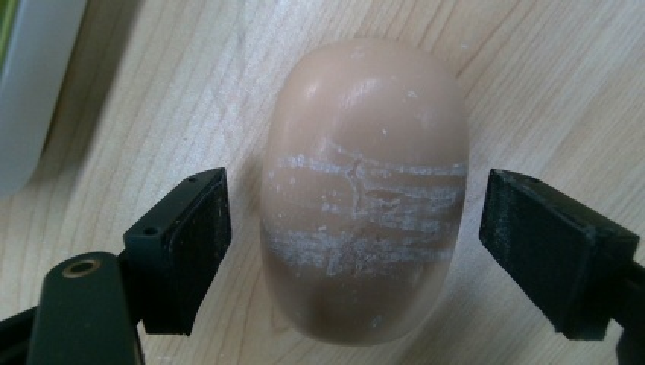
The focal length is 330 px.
Would the peach-coloured oval soap bar at (365, 158) go between two walls 4.5 in apart?
A: No
B: Yes
Answer: B: Yes
Compute the real length of the peach-coloured oval soap bar at (365, 158).
A: 1.5 in
B: 3.3 in
Answer: B: 3.3 in
